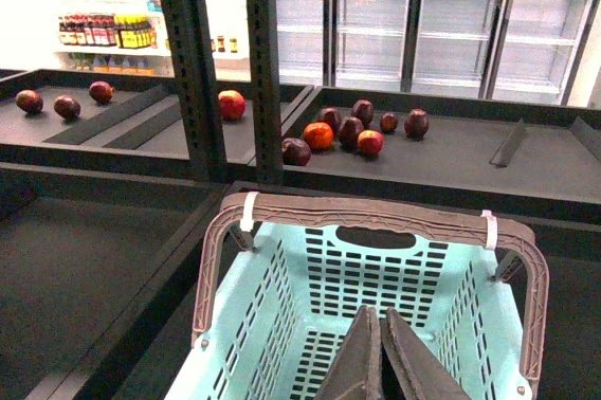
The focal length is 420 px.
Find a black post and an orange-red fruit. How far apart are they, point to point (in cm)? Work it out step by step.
Black post: at (267, 134), depth ≈ 83.1 cm
Orange-red fruit: at (319, 134), depth ≈ 126.8 cm
Offset in the image plane ≈ 12.9 cm
Depth offset = 126.8 - 83.1 = 43.7 cm
Straight-line distance = √(offset in the image plane² + depth offset²) = √(12.9² + 43.7²) = 45.6 cm
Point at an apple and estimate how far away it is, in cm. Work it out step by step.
Location: (351, 127)
Edge pixels: (344, 147), (355, 118)
Apparent span = √((355 - 344)² + (147 - 118)²) = 31 px
Real span ≈ 9.8 cm
Distance = focal length × real span / apparent span = 420 × 9.8 / 31 = 132.8 cm
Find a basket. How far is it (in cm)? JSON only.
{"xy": [269, 331], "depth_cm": 50.3}
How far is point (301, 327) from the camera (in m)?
0.62
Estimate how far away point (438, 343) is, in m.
0.60
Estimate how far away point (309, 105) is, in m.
1.51
